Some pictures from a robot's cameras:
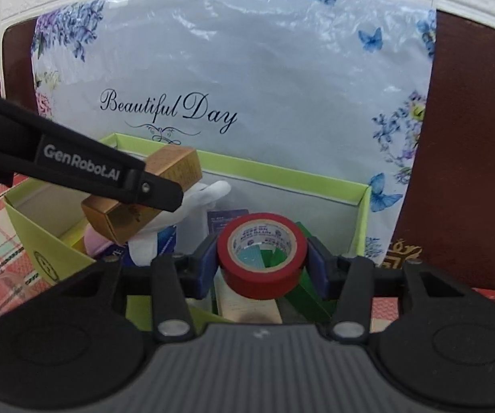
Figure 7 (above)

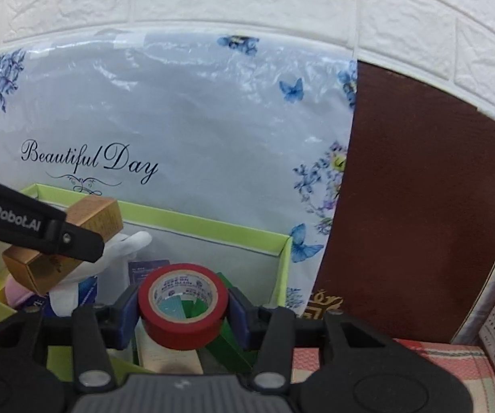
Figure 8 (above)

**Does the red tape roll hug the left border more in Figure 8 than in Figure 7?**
yes

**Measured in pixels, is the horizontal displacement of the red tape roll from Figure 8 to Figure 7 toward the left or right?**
right

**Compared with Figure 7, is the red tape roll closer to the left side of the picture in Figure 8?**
yes

